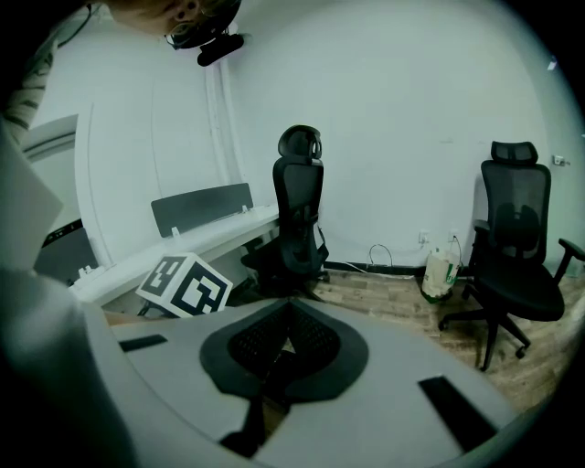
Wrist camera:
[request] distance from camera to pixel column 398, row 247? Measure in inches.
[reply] It's about 37.7 inches away.
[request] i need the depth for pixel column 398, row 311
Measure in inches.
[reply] Around 28.1 inches.
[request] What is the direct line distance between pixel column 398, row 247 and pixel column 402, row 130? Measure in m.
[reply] ~0.877 metres
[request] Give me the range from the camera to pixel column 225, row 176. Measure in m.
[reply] Pixel column 225, row 176 sits about 1.044 metres away.
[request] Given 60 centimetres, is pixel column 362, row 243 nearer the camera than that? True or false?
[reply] False
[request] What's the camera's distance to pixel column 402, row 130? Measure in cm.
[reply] 66.4 centimetres, roughly.
